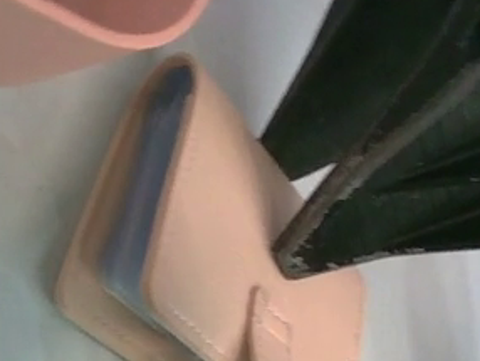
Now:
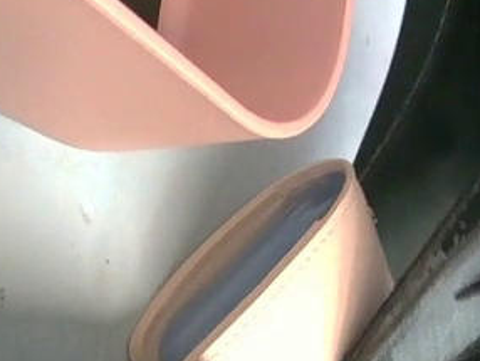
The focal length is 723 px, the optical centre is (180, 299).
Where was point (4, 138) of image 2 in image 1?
out of view
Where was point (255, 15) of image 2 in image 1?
out of view
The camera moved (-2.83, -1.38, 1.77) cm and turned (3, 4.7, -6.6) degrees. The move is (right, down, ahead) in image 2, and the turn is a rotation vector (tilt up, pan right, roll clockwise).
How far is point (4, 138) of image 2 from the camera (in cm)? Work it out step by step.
In image 1: out of view, so can't triangulate
Depth: about 12.1 cm
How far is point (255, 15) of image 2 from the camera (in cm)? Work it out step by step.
In image 1: out of view, so can't triangulate
Depth: about 13.9 cm
